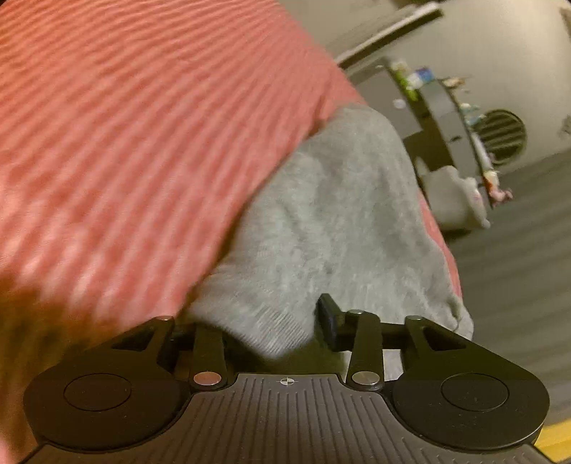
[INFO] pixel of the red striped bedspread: (141, 134)
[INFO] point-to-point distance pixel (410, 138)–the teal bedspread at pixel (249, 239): Not found
